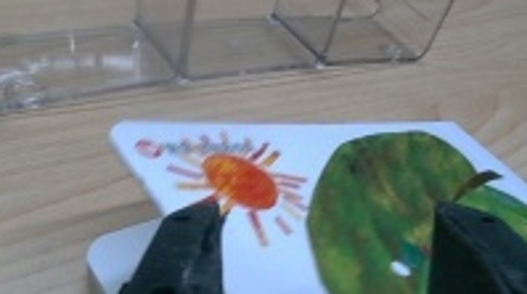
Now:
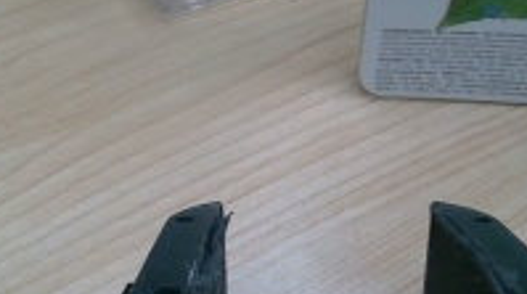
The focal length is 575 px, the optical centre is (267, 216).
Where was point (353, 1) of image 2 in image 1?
hidden
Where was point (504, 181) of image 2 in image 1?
out of view
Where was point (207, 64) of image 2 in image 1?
[22, 177]
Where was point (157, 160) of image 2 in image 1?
out of view
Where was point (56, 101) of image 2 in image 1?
out of view
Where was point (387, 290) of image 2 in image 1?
out of view
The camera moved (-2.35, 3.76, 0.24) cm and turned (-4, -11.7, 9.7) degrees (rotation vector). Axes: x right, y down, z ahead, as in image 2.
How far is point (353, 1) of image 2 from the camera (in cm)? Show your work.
In image 1: hidden, so can't triangulate
Estimated depth ≈ 23.4 cm
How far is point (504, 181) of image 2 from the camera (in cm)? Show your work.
In image 1: out of view, so can't triangulate
Estimated depth ≈ 17.1 cm
